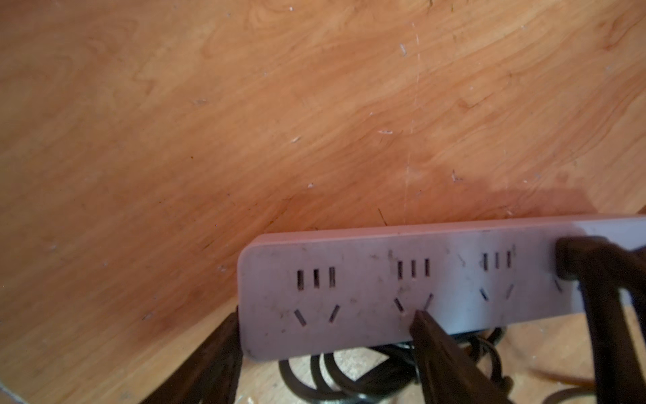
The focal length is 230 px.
[request] Distance from camera: which is greater, pixel (225, 360) or pixel (210, 191)?
[reply] pixel (210, 191)
[request] Distance of pixel (125, 100) from the lens, in meters? A rough figure will do. Digits only.
[reply] 0.10
[request] Which is farther out, pixel (264, 178) or pixel (235, 335)?
[reply] pixel (264, 178)
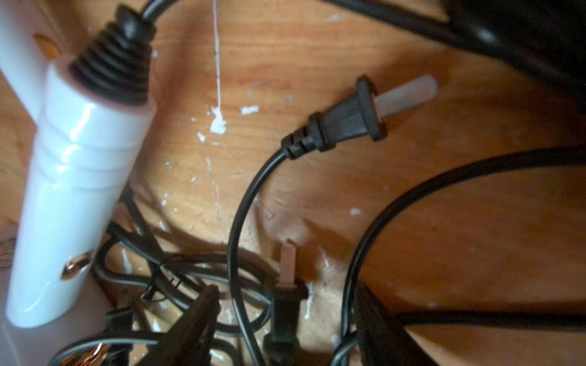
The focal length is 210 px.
[request] Distance from camera: which is greater, pixel (171, 127) or pixel (73, 188)?
[reply] pixel (171, 127)
[request] Distance of pixel (178, 114) from the lens, in meters? A rough figure will do. Digits only.
[reply] 0.12
[request] Which is farther out, pixel (79, 236) or pixel (145, 262)?
[reply] pixel (145, 262)
